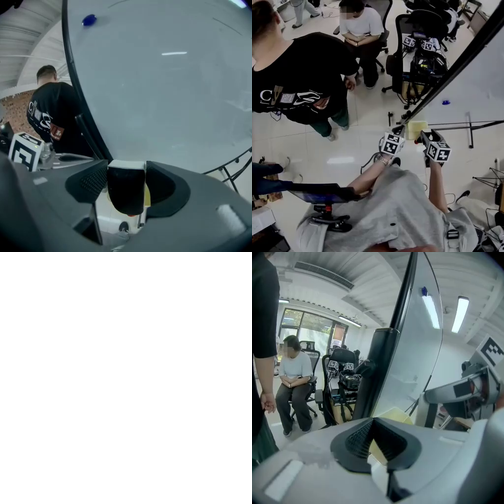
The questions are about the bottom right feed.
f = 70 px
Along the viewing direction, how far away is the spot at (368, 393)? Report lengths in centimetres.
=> ~12.7 centimetres
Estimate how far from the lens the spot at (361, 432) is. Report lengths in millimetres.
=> ~71 millimetres
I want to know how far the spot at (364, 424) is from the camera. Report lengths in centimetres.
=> ~7.9 centimetres
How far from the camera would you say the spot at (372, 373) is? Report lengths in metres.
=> ~0.118 metres
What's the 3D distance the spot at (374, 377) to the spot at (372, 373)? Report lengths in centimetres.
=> ~0.6 centimetres
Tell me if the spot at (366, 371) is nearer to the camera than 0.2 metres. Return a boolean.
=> True
